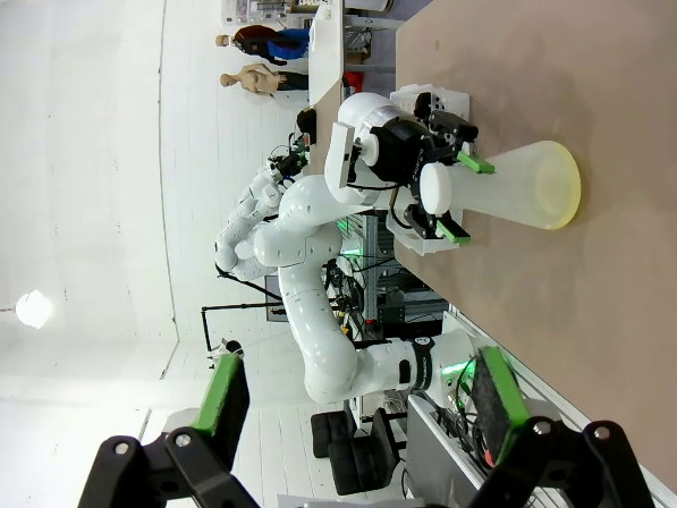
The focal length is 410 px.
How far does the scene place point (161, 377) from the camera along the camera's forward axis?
14.209 ft

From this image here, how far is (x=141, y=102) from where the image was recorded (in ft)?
14.356

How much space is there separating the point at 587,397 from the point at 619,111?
12.36 inches

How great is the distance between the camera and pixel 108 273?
4.771 meters

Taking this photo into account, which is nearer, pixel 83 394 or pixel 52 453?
pixel 52 453

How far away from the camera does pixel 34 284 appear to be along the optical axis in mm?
4562

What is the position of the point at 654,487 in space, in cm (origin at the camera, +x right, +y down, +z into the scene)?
(43.1, 31.8, 37.1)

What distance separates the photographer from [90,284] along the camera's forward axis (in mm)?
4747

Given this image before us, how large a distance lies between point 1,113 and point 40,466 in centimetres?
441.0

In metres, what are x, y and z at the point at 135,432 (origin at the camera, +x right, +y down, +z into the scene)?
(-1.944, 1.706, 3.352)

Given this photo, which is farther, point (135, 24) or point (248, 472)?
point (135, 24)

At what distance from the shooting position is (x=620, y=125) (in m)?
0.331

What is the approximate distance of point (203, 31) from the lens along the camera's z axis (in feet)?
14.171

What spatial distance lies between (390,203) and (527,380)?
0.451 m

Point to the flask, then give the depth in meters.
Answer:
(525,185), 0.398 meters

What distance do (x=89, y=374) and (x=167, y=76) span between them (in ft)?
12.218

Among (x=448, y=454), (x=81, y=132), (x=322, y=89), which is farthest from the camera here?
(x=81, y=132)

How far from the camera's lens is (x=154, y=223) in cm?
476.1
